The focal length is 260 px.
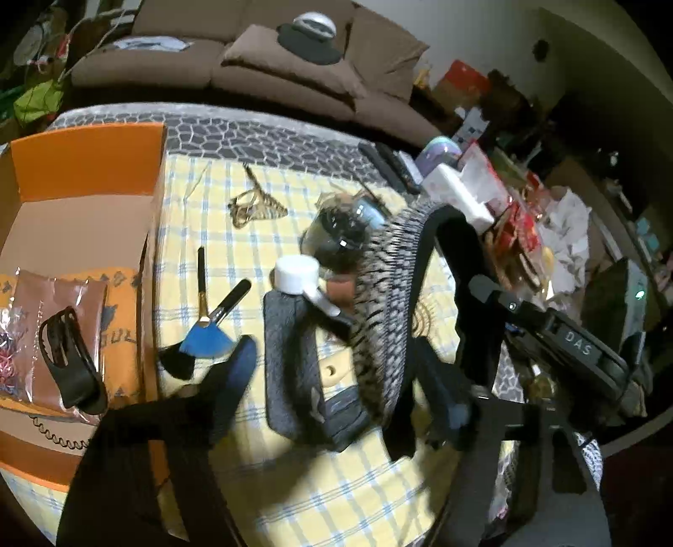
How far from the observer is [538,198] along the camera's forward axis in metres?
0.555

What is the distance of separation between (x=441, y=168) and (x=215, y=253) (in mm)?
502

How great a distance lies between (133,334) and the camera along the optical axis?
0.147 meters

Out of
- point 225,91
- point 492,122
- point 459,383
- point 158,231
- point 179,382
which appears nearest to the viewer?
point 459,383

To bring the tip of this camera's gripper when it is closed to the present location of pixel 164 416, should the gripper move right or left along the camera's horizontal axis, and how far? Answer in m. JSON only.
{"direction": "left", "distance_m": 0.053}

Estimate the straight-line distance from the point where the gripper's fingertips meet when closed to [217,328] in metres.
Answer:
0.119

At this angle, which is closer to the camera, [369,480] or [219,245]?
[369,480]

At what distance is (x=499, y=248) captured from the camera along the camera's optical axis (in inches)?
19.60

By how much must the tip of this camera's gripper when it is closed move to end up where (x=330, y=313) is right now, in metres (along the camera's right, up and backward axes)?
(-0.003, -0.002, -0.101)

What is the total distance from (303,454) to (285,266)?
0.175m

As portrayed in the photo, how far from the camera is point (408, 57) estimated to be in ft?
3.812

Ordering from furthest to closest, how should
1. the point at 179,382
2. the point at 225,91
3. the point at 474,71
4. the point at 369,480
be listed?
the point at 474,71
the point at 225,91
the point at 369,480
the point at 179,382

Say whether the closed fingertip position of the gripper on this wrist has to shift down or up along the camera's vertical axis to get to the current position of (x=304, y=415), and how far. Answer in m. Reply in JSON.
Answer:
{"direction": "down", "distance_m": 0.086}

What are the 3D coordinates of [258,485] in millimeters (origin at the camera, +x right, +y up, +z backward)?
(-61, -171, -149)

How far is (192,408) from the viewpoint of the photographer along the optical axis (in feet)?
0.211

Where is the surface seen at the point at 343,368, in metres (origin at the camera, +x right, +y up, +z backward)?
(0.009, -0.094, -0.240)

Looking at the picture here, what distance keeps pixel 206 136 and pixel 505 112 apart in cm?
241.3

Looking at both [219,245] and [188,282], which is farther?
[219,245]

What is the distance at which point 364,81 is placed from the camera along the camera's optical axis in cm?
121.9

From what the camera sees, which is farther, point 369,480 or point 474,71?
point 474,71

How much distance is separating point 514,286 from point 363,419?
0.402 metres

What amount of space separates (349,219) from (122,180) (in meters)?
0.273

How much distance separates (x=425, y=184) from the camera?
559mm

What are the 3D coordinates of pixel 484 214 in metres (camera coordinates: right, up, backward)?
(0.324, 0.123, -0.486)

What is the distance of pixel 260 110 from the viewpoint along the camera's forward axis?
2.662 ft

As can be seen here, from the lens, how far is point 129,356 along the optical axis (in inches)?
5.35

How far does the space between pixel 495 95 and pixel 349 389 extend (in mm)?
2657
